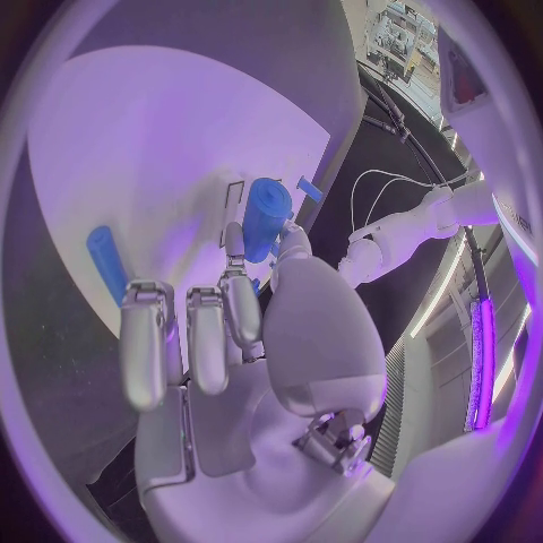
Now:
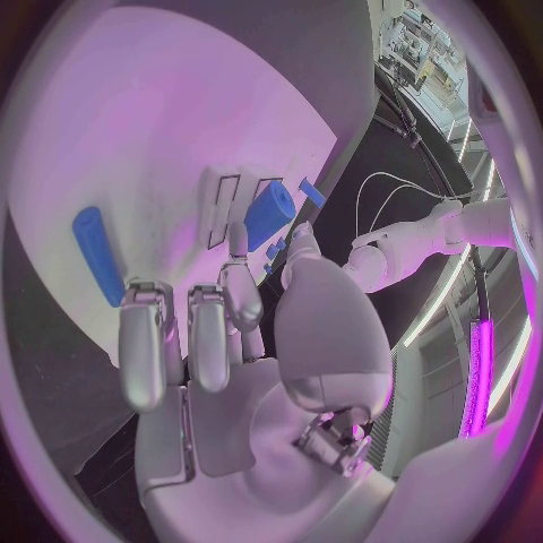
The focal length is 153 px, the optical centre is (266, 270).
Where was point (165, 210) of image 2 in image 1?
[185, 213]
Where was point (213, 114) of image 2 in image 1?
[221, 135]
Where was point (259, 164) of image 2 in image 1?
[258, 172]
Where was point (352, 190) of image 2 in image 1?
[346, 188]
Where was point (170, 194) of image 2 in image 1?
[189, 199]
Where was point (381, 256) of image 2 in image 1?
[376, 247]
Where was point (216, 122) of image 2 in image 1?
[224, 141]
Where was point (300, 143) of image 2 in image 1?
[292, 150]
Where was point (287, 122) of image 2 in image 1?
[280, 134]
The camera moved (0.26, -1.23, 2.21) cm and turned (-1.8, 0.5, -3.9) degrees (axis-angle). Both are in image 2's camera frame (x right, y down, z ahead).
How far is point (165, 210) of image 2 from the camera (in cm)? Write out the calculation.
In image 1: (185, 213)
Lens distortion: too large to triangulate
Depth by eye ~ 8.1 cm
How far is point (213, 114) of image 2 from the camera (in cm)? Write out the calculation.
In image 1: (221, 135)
Lens distortion: too large to triangulate
Depth by eye ~ 6.5 cm
